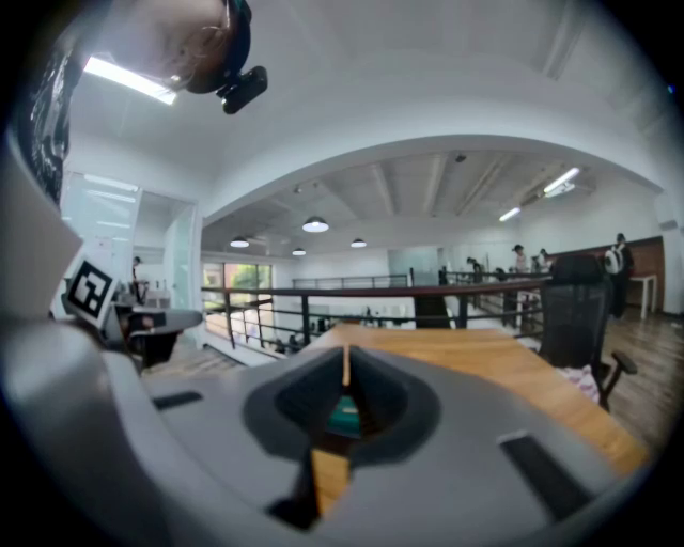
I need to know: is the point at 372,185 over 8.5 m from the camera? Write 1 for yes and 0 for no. 0
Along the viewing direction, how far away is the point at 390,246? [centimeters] 631.0 cm
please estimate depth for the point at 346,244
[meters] 6.886 m
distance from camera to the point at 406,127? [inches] 40.2 in
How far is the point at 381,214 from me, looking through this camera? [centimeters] 607.0 cm
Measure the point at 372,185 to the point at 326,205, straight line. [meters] 1.766 m
